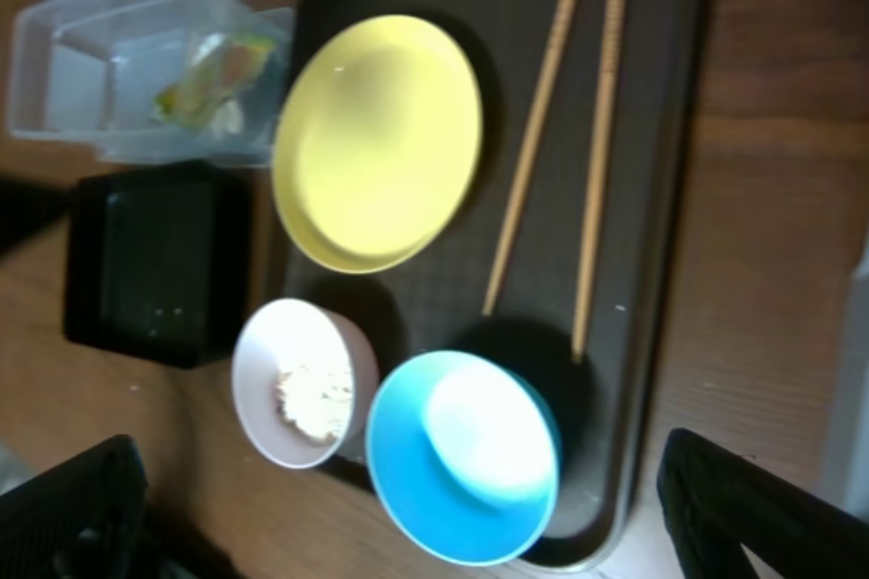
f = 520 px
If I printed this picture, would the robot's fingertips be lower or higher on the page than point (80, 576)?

In the picture, the robot's fingertips appear higher than point (80, 576).

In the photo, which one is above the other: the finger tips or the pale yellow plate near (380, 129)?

In the photo, the pale yellow plate near (380, 129) is above the finger tips.

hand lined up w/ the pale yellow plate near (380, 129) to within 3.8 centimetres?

Yes

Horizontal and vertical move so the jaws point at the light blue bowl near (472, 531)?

Jog 4.8 centimetres right and 19.6 centimetres down.

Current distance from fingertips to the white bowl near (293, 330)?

approx 31.7 centimetres

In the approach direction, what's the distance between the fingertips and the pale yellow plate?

Roughly 32.8 centimetres ahead of the tips.

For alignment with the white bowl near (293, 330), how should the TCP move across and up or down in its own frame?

It's 7.7 centimetres left and 12.6 centimetres down.

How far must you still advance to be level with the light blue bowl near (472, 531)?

15.5 centimetres ahead.

